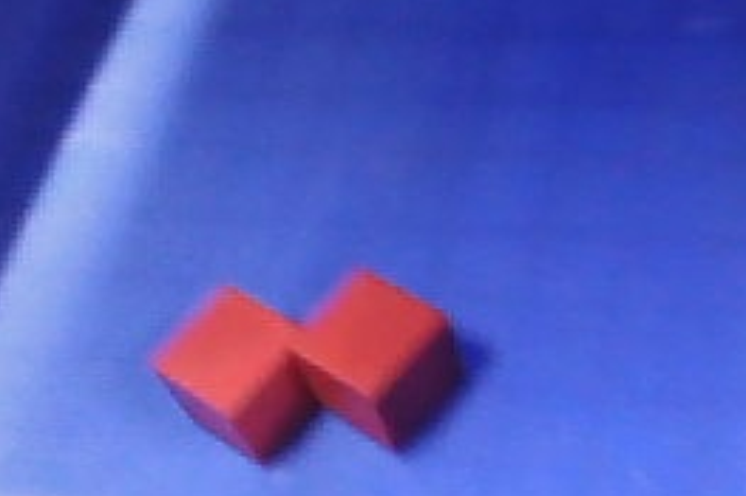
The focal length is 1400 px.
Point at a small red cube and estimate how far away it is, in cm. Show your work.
Position in the image: (228, 367)
Edge pixels: (191, 318), (299, 427)
Apparent size = sqrt((299 - 191)**2 + (427 - 318)**2) = 153 px
Actual size ~ 4.7 cm
Distance from the camera = focal length * actual size / apparent size = 1400 * 4.7 / 153 = 43.0 cm
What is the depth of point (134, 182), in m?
0.520
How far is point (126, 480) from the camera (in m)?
0.443
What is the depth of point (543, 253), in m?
0.478
